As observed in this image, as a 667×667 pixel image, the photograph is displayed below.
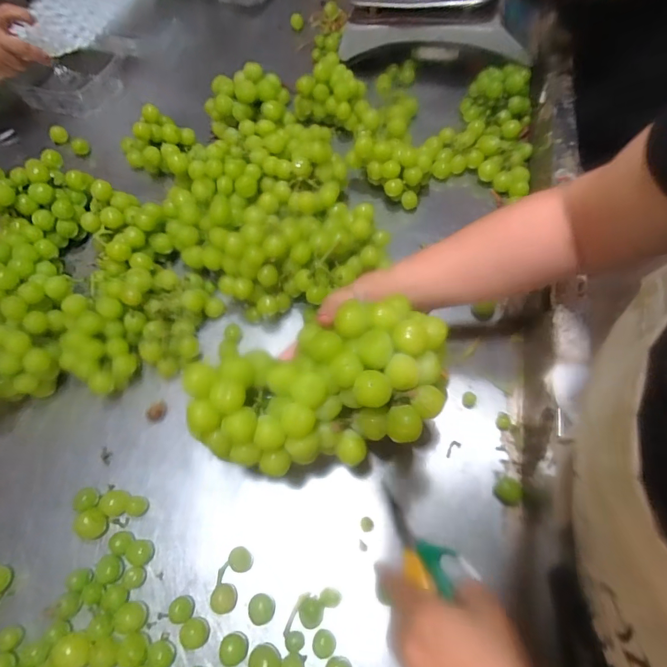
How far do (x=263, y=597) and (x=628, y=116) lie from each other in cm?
88.0

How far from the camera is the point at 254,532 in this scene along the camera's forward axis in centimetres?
44.0

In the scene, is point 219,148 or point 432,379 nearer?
point 432,379

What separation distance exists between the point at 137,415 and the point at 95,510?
106 mm

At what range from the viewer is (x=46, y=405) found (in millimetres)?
487

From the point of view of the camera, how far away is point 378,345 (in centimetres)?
32.2

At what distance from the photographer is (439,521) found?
0.407 m

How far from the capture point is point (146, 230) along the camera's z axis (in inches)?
21.29

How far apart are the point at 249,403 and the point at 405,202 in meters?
0.388

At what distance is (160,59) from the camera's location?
0.815 meters

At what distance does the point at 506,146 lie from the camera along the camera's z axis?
59.8 cm

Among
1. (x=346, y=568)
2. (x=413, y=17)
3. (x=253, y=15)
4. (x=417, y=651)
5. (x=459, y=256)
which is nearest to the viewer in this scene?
(x=417, y=651)

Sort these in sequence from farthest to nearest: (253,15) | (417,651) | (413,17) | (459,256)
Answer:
(253,15), (413,17), (459,256), (417,651)

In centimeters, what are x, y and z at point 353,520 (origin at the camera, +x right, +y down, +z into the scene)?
(2.3, 20.9, 45.8)

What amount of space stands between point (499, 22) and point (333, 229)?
1.503 feet

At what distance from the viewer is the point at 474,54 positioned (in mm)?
689

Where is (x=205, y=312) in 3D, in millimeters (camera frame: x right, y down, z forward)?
(-166, -28, 531)

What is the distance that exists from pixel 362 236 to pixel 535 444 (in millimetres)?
296

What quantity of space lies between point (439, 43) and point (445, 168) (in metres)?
0.242

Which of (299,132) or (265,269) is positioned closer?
(265,269)

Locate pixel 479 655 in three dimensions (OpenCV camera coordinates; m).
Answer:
(0.096, 0.212, 0.271)

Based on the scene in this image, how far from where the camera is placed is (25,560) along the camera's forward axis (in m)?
0.411

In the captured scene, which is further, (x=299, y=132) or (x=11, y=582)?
(x=299, y=132)
